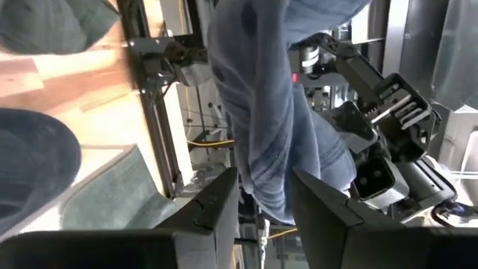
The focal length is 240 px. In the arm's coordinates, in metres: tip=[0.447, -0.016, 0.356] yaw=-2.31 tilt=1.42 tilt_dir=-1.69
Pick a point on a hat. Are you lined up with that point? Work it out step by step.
Hat: pixel (47, 26)
Going straight down, the gripper lands: left of the picture
Gap right in the picture ≈ 0.126 m
Gap up in the picture ≈ 0.224 m
Picture right, in the arm's axes = (cos(yaw), sin(yaw)) = (cos(-2.31), sin(-2.31)) = (-0.674, -0.739)
Picture up, in the arm's axes = (-sin(yaw), cos(yaw)) = (0.739, -0.674)
Move = gap right × picture right + gap up × picture up = 0.126 × (-0.674, -0.739) + 0.224 × (0.739, -0.674) = (0.081, -0.244) m
Goal = tip + move = (0.447, -0.016) + (0.081, -0.244) = (0.528, -0.260) m
Distance to move = √(0.081² + (-0.244)²) = 0.257 m
Lined up (within 0.02 m)? 0.257 ≥ 0.02, so no
